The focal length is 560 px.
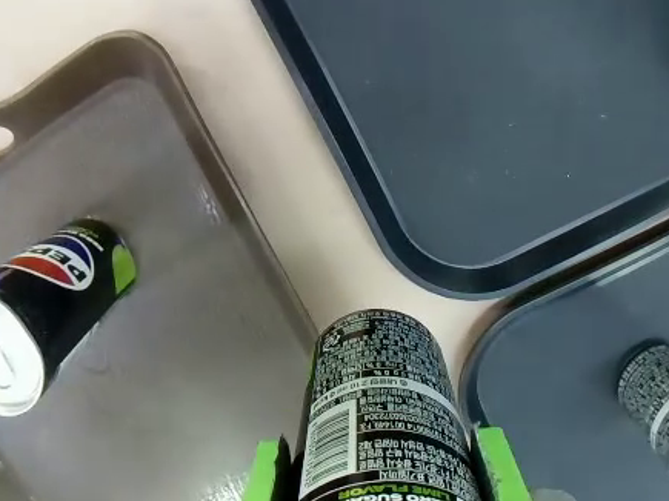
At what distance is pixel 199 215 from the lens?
0.29 m

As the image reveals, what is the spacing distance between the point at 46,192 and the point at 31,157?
0.072 feet

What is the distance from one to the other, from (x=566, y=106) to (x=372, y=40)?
0.11 m

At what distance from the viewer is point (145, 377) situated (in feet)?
1.04

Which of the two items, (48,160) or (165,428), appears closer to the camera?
(48,160)

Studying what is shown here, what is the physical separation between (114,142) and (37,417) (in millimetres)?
193

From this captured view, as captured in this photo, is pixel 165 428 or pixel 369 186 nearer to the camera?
pixel 369 186

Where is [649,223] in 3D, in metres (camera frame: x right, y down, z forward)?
(0.186, -0.019, 0.295)

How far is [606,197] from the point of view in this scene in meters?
0.29

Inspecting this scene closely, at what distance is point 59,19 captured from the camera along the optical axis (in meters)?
0.26

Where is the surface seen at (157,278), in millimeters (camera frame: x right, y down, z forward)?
(-98, 15, 298)

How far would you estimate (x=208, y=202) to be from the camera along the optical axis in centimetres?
28.6

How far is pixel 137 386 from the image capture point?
0.32 metres

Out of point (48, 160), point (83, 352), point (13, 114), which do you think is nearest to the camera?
point (13, 114)

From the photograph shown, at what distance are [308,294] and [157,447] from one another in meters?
0.15

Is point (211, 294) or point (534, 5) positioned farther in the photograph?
point (211, 294)

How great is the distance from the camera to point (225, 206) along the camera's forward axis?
0.29 meters

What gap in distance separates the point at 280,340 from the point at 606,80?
9.13 inches

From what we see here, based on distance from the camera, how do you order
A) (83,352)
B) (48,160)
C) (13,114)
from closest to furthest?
(13,114) → (48,160) → (83,352)

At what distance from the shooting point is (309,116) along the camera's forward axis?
277mm

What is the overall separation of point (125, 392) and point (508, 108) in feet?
0.90

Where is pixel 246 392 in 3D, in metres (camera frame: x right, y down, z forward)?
(-0.052, 0.084, 0.320)

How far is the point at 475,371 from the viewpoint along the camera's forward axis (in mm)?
319
